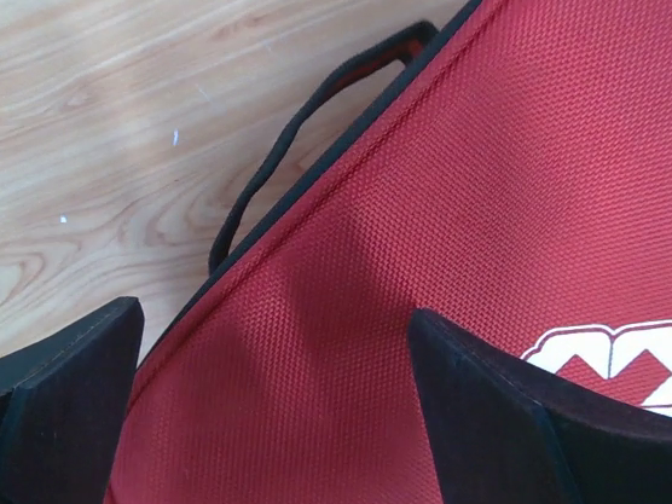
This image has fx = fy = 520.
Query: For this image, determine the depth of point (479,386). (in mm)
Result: approximately 101 mm
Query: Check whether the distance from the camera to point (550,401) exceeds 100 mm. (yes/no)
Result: no
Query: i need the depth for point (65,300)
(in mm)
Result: approximately 229 mm
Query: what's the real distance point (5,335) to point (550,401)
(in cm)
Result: approximately 23.6 cm
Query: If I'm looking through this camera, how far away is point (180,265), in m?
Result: approximately 0.234 m
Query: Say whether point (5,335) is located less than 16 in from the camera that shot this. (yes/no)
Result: yes
